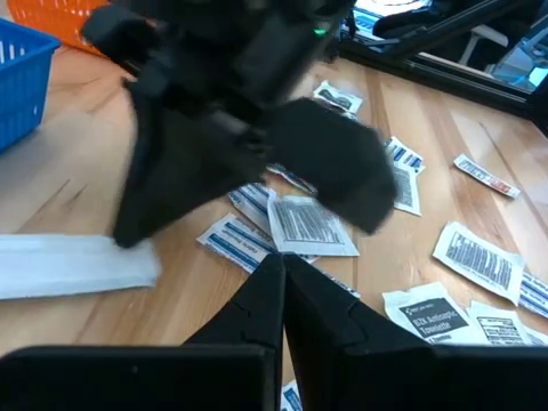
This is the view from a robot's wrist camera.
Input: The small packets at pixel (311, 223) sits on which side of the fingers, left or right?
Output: right
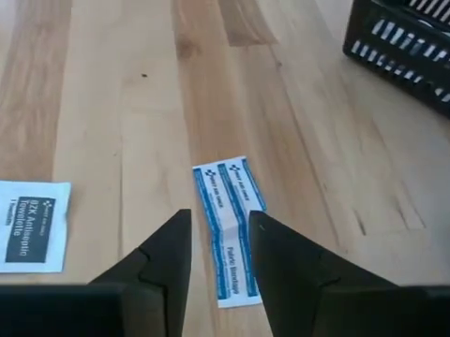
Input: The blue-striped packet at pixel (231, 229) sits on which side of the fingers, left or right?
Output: right
